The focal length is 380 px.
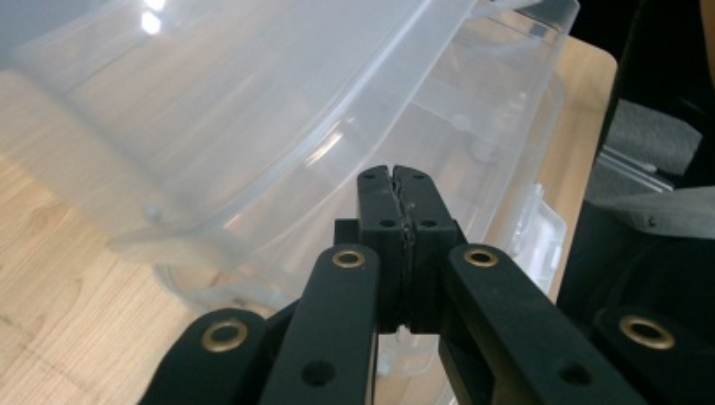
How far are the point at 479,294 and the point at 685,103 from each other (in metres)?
0.554

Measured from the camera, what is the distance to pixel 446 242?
0.281 feet

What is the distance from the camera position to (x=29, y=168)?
345 millimetres

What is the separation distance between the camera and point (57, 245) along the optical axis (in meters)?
0.314

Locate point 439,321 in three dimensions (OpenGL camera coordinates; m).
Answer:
(0.019, -0.027, -0.087)

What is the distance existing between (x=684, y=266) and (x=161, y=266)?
454mm

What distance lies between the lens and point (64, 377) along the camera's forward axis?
0.268m

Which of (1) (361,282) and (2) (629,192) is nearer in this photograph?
(1) (361,282)

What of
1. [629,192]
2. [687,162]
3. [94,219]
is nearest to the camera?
[94,219]

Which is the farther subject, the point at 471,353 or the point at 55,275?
the point at 55,275

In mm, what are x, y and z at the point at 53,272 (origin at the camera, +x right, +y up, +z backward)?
(-241, -55, -303)

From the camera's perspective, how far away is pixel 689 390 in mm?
48

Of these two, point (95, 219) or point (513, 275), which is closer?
point (513, 275)

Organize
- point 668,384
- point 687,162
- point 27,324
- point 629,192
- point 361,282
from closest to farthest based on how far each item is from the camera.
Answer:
1. point 668,384
2. point 361,282
3. point 27,324
4. point 629,192
5. point 687,162

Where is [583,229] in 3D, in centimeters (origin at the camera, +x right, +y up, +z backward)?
(28.1, -3.4, -46.8)

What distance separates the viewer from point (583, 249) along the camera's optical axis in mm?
440

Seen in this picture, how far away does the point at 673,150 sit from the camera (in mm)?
1325

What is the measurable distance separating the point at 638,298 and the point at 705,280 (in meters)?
0.050

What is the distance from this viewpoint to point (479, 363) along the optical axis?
72mm

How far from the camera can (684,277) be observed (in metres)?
0.327

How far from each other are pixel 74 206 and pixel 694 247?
1.851 feet

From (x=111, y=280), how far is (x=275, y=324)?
30.0 cm

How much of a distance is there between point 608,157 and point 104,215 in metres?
1.433
